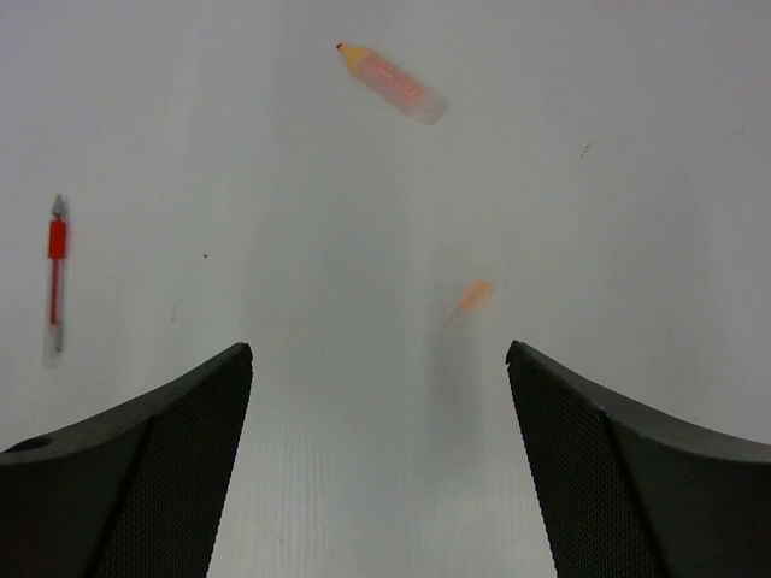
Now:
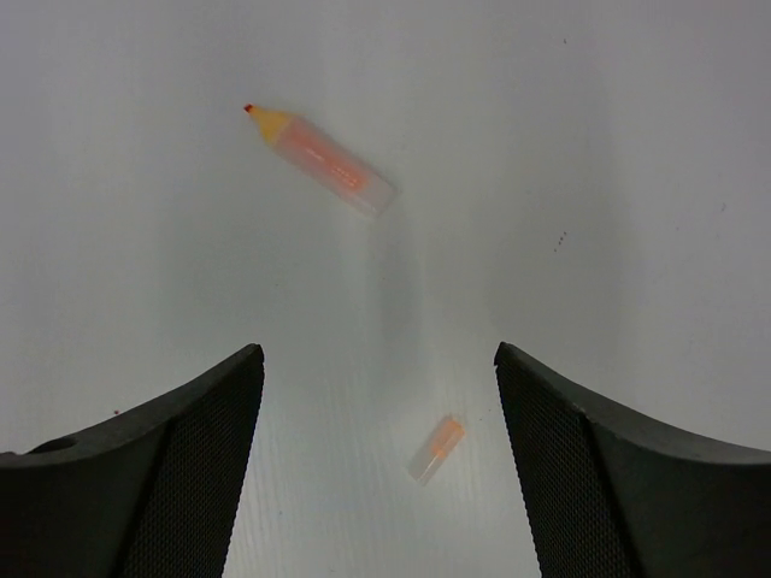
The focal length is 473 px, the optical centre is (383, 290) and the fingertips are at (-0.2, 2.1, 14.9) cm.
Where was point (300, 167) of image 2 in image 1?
[373, 84]
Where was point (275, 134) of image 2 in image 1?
[357, 60]
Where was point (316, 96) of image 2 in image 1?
[391, 38]
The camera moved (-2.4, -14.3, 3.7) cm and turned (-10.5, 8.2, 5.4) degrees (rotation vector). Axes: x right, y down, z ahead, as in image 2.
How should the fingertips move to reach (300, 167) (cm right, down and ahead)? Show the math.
Same point in image 1: (373, 84)
Lens distortion: small
With the camera's turn undone = (373, 84) rotated by (10.5, -8.2, -5.4) degrees = (273, -29)
Disparity in y = -29 - 167 = -196 px
Pixels from centre = -29 - 290 = -319 px
Depth = (focal length · move down - pixels from centre · move ahead) / disparity = (473 · (-14.3) - (-319) · 3.7) / (-196) = (-6763.9 - (-1180.3)) / (-196) = -5583.6 / (-196) = 28.5 cm
Right of the camera = (x - centre x) · depth / focal length = (300 - 383) · 28.5 / 473 = -5.0 cm
Down from the camera = (y - centre y) · depth / focal length = (167 - 290) · 28.5 / 473 = -7.4 cm
From the fingertips = (right, down, depth) - fingertips = (-5.0, -7.4, 28.5) - (-0.2, 2.1, 14.9) = (-4.8, -9.5, 13.6) cm
Between the fingers? no
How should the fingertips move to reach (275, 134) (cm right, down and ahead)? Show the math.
Same point in image 1: (357, 60)
Lens distortion: small
With the camera's turn undone = (357, 60) rotated by (10.5, -8.2, -5.4) degrees = (251, -59)
Disparity in y = -59 - 134 = -193 px
Pixels from centre = -59 - 290 = -349 px
Depth = (focal length · move down - pixels from centre · move ahead) / disparity = (473 · (-14.3) - (-349) · 3.7) / (-193) = (-6763.9 - (-1291.3)) / (-193) = -5472.6 / (-193) = 28.4 cm
Right of the camera = (x - centre x) · depth / focal length = (275 - 383) · 28.4 / 473 = -6.5 cm
Down from the camera = (y - centre y) · depth / focal length = (134 - 290) · 28.4 / 473 = -9.4 cm
From the fingertips = (right, down, depth) - fingertips = (-6.5, -9.4, 28.4) - (-0.2, 2.1, 14.9) = (-6.3, -11.5, 13.5) cm
Between the fingers? no
